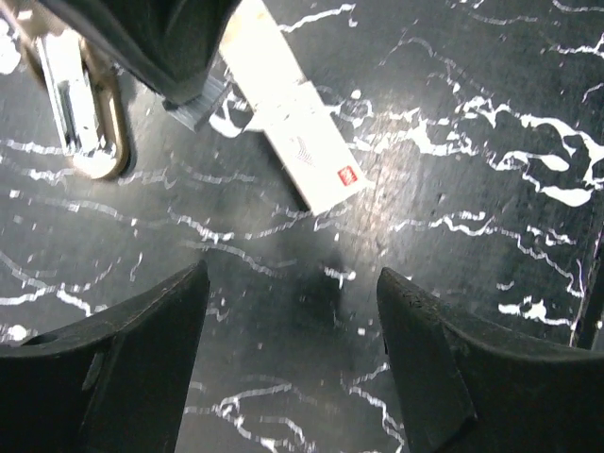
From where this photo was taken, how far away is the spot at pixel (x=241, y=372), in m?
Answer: 0.189 metres
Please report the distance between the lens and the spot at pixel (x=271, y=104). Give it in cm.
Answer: 16.6 centimetres
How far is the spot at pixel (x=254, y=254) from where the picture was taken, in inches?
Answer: 7.3 inches
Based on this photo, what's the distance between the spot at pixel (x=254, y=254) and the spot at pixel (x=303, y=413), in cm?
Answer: 8.7 centimetres
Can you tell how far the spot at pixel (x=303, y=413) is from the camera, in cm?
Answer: 19.2 centimetres
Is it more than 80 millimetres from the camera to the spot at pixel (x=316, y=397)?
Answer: yes
